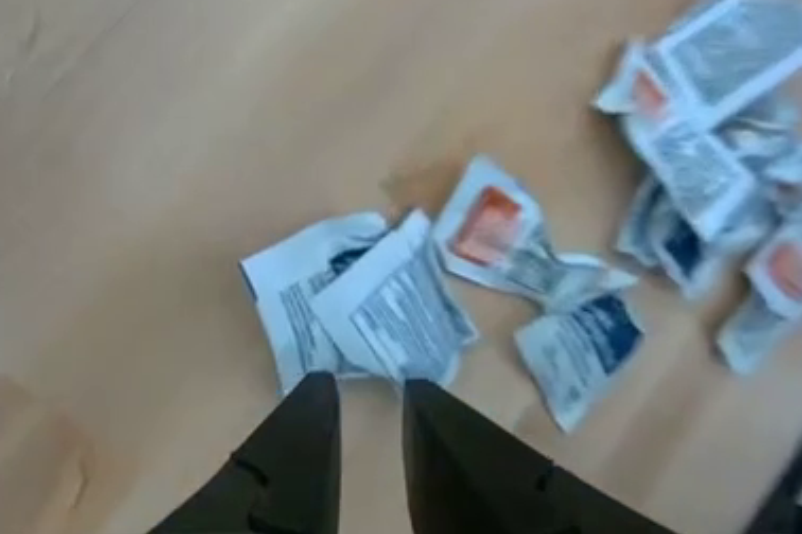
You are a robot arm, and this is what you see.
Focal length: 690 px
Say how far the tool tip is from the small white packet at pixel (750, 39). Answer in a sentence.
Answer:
The gap between the jaw tips and the small white packet at pixel (750, 39) is about 19.2 cm.
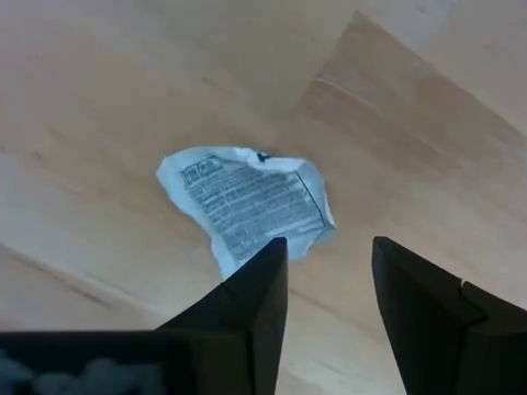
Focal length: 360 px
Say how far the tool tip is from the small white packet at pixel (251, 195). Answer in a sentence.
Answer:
The gap between the jaw tips and the small white packet at pixel (251, 195) is about 3.3 cm.
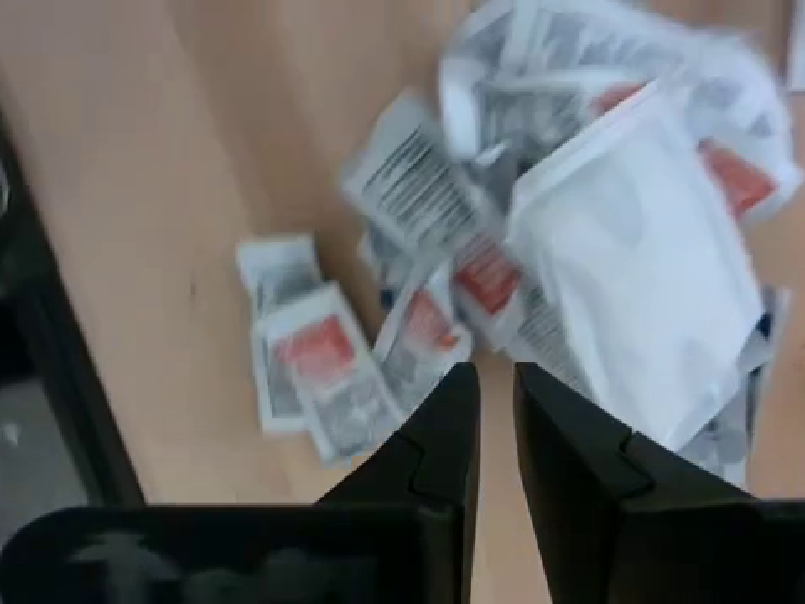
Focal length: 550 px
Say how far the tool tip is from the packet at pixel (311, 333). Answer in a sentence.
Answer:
The gap between the jaw tips and the packet at pixel (311, 333) is about 7.5 cm.
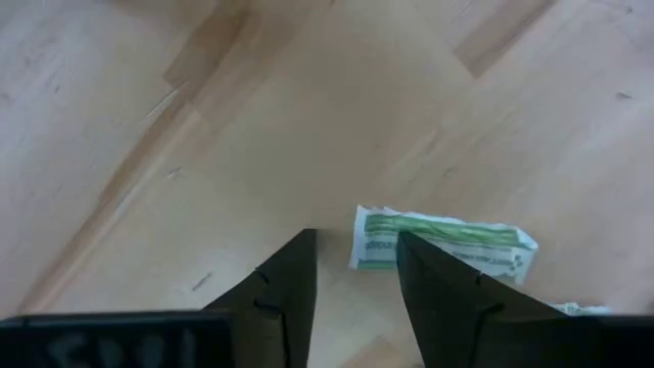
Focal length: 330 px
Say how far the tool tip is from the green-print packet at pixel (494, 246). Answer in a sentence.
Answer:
The gap between the jaw tips and the green-print packet at pixel (494, 246) is about 4.3 cm.
